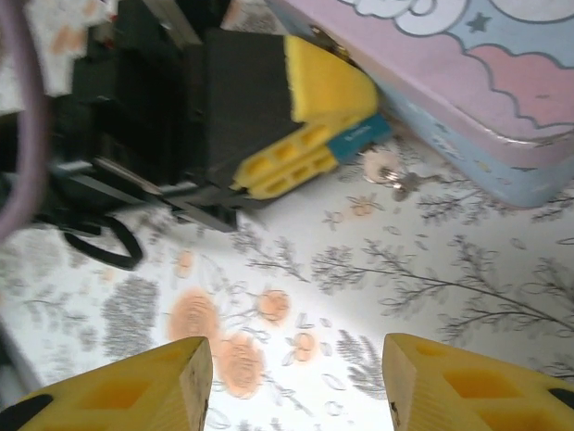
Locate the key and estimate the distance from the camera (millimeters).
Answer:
(391, 172), 177 millimeters

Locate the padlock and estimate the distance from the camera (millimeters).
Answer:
(361,136), 139 millimeters

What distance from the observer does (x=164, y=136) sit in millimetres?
137

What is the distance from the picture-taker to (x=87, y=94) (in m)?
0.114

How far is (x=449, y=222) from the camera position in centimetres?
15.8

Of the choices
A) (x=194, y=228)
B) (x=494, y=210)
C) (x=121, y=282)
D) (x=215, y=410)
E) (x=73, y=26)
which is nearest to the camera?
(x=494, y=210)

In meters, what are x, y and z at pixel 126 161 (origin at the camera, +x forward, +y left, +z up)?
(0.123, 0.054, 0.018)

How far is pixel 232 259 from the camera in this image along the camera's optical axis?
8.43 inches

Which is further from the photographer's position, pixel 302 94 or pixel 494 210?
pixel 494 210

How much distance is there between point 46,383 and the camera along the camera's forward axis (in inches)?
10.93

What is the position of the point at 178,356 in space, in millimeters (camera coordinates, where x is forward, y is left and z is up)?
(79, 24, -31)

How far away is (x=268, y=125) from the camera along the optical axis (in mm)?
123

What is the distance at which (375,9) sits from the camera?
116mm

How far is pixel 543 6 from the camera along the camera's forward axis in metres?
0.092

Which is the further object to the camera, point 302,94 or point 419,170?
point 419,170

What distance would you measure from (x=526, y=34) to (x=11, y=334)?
16.12 inches

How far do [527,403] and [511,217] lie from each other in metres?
0.106

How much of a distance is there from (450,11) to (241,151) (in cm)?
7.7

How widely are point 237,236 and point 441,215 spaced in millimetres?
114
